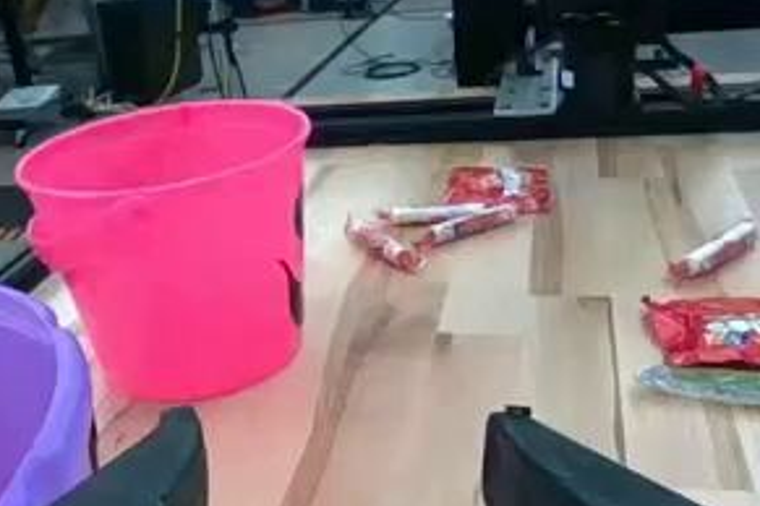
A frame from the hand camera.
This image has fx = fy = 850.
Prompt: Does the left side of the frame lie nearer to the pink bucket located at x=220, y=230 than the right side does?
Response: Yes

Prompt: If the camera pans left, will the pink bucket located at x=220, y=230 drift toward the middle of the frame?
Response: Yes

